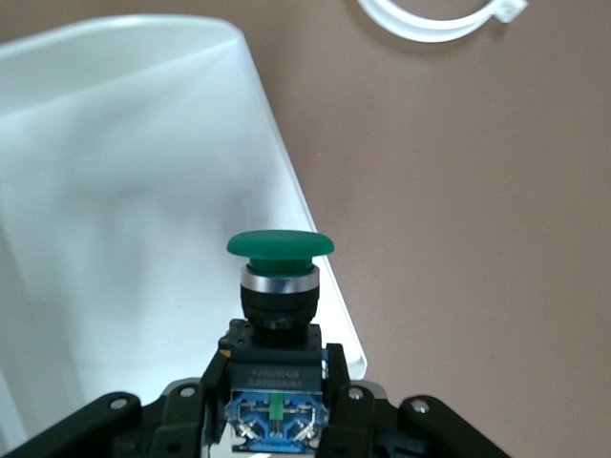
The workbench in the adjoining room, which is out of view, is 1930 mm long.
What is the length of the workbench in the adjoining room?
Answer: 1930 mm
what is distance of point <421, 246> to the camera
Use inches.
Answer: roughly 13.7 inches
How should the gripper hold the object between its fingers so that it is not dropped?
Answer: Firmly, by its sides
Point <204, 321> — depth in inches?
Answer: roughly 11.3 inches
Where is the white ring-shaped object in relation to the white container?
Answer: It lies on the brown surface, outside the container and to its right.
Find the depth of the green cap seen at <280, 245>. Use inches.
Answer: roughly 5.3 inches
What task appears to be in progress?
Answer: The gripper appears to be moving a push button into or out of a white container.
